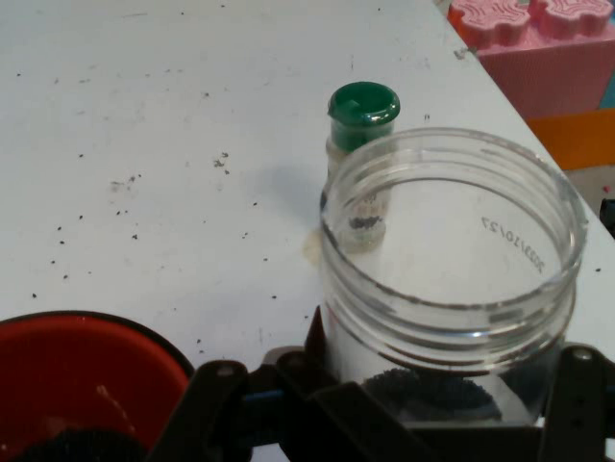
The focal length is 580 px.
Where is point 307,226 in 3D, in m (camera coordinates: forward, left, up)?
(0.381, 0.000, 0.003)

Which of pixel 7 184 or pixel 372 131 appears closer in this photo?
pixel 372 131

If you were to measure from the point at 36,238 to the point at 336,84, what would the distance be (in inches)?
10.42

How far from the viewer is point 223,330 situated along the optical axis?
0.328 m

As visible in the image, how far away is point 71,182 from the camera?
42.0 cm

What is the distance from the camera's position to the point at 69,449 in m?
0.277

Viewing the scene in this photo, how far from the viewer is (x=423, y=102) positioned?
1.547ft

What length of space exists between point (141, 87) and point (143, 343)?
31.0 centimetres

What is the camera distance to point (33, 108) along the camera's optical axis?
484 mm

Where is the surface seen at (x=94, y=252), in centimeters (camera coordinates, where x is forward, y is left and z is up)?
(37.3, 13.6, -1.4)

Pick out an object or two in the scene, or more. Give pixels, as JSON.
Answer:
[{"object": "jar", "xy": [452, 290]}]

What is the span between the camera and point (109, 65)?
0.527 meters

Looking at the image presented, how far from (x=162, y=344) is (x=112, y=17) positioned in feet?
1.469

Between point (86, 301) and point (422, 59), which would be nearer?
point (86, 301)

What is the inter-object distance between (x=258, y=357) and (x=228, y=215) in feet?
0.371

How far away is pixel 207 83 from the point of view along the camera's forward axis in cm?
50.3

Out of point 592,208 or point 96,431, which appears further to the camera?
point 592,208

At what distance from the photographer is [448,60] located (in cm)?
51.3
